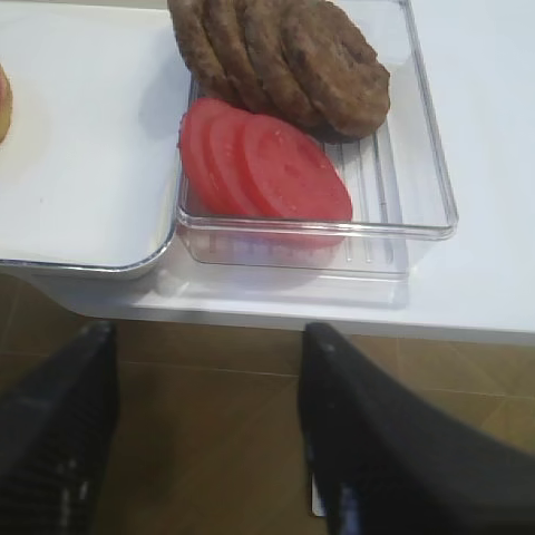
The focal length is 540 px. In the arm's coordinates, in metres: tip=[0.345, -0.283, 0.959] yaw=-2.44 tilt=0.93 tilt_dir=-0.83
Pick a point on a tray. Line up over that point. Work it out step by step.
Tray: pixel (145, 258)
Going straight down, the gripper lands at: (224, 472)
Offset right in the image ≈ -0.038 m
Offset up in the image ≈ 0.096 m
Image right, in the arm's axes = (cos(yaw), sin(yaw)) = (cos(-2.44), sin(-2.44)) = (-0.764, -0.645)
Image up, in the arm's axes = (-sin(yaw), cos(yaw)) = (0.645, -0.764)
Move = offset right × image right + offset up × image up = -0.038 × (-0.764, -0.645) + 0.096 × (0.645, -0.764) = (0.091, -0.049) m
Goal = tip + move = (0.345, -0.283) + (0.091, -0.049) = (0.436, -0.332) m
Length of the move = √(0.091² + (-0.049)²) = 0.103 m
Already lined up (within 0.02 m)? 0.103 ≥ 0.02, so no
